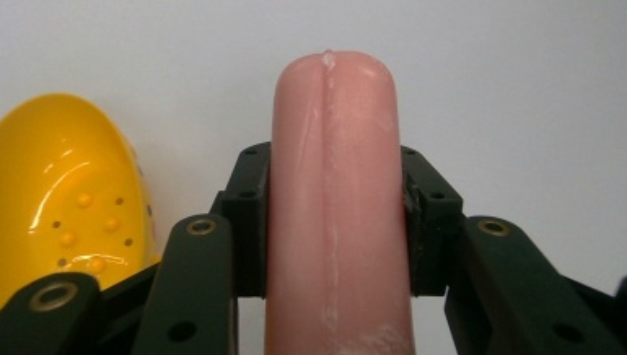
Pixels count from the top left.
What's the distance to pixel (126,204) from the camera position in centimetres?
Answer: The depth is 18.2cm.
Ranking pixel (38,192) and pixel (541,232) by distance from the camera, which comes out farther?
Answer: Pixel (541,232) lies farther out.
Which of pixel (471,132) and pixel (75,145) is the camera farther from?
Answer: That would be pixel (471,132).
